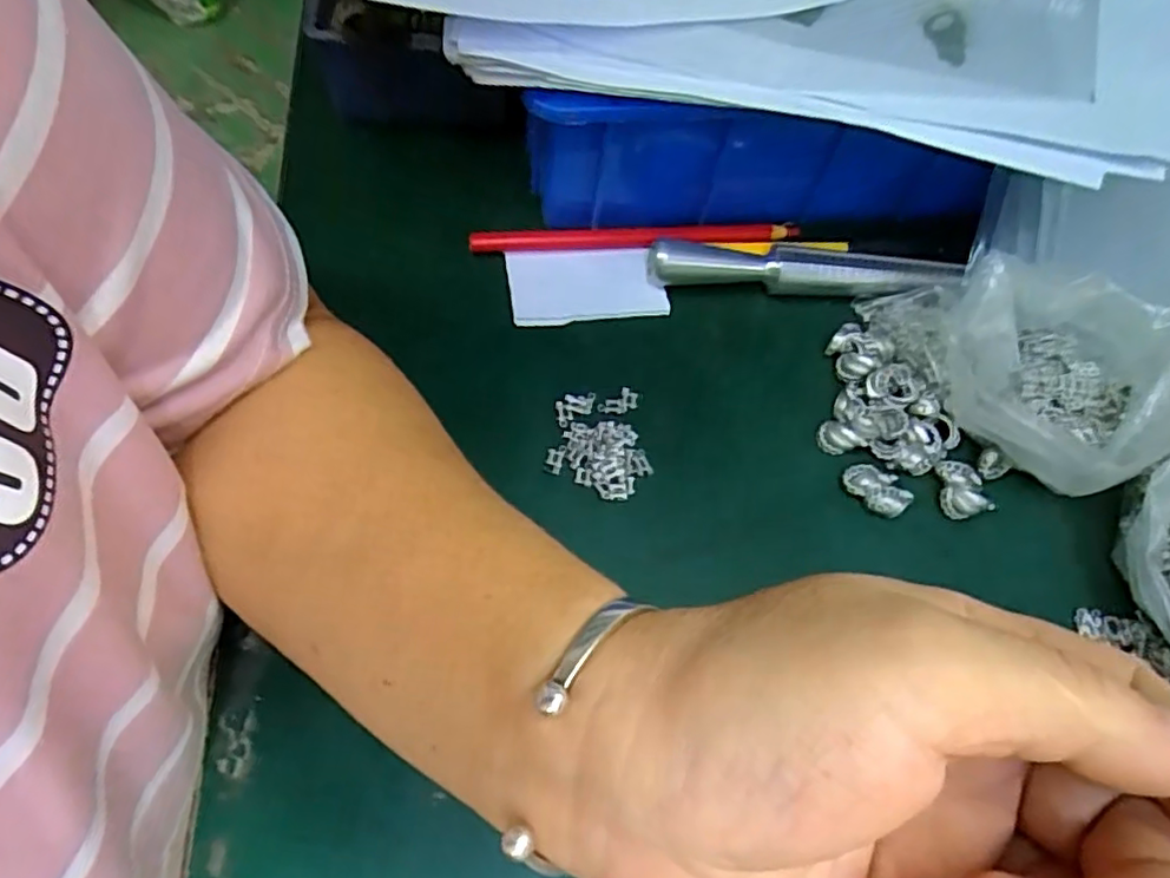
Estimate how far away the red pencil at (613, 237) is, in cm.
34.5
